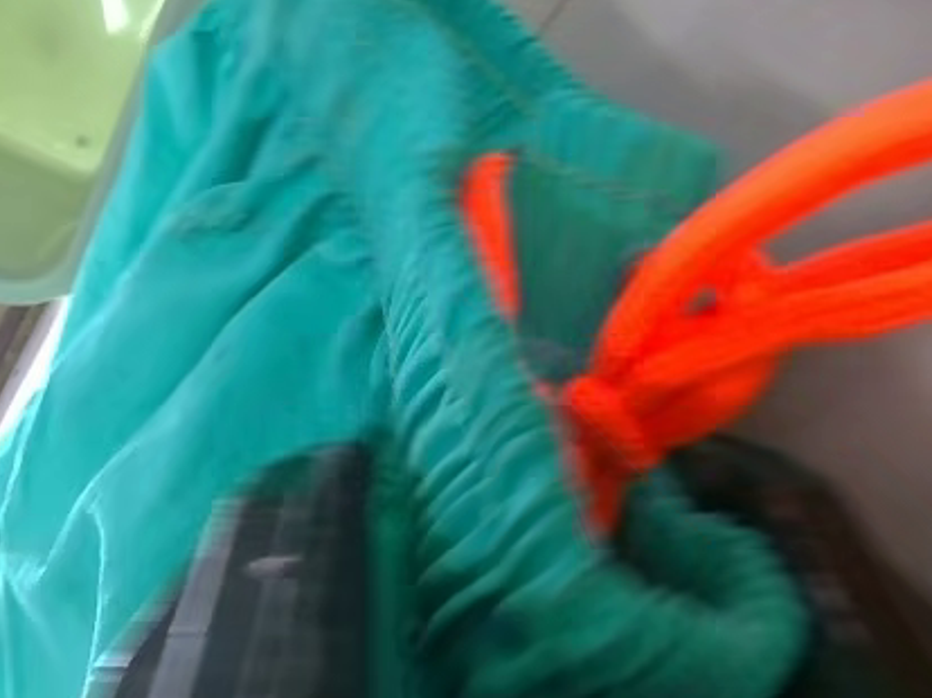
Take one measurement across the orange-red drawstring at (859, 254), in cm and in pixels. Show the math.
Actual span ≈ 1.7 cm
Endpoints: (795, 142), (900, 325)
Span in pixels = √((900 - 795)² + (325 - 142)²) = 211 px
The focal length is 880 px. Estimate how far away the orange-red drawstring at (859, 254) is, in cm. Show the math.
Distance from the camera = focal length × actual span / span in pixels = 880 × 1.7 / 211 = 7.1 cm
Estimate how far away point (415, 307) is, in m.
0.085
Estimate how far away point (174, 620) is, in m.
0.067
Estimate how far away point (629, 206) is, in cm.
9.1
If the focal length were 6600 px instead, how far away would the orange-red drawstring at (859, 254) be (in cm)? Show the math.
Distance from the camera = focal length × actual span / span in pixels = 6600 × 1.7 / 211 = 53.2 cm
